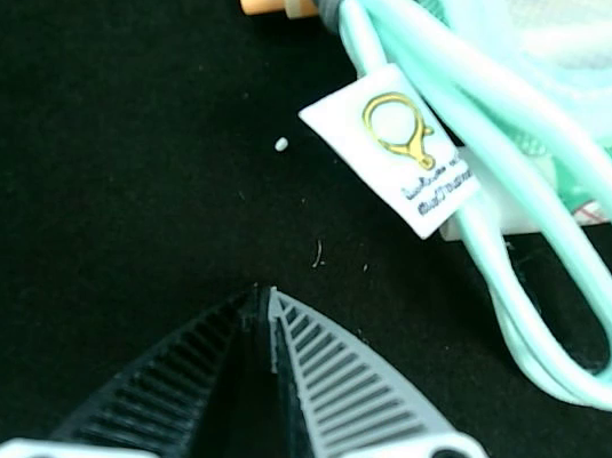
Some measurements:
Give me the depth of the spot at (440, 358). Reply in plain English. Maybe 15.0 cm.
From the white tag at (400, 153), how far is the spot at (136, 442)? Reply in plain English. It comes to 8.0 cm.
Using depth, how far is the spot at (253, 171) from the spot at (236, 56)? Reply in plain English. Roughly 3.4 cm in a straight line.
farther from camera: the spot at (303, 41) than the white tag at (400, 153)? Write 1 for yes and 0 for no. 1
Compute the depth of the spot at (224, 27) in camera coordinates. Reply in plain English. I'd estimate 15.2 cm.
Kindly provide the distance between the spot at (84, 296) and the spot at (440, 358). Reply in plain English. It's about 10.6 cm.
Tell which is farther away: the spot at (236, 56) or the spot at (136, 442). Reply in plain English. The more distant is the spot at (236, 56).
distance camera the spot at (253, 171)
Reply in plain English. That's 15.2 cm.
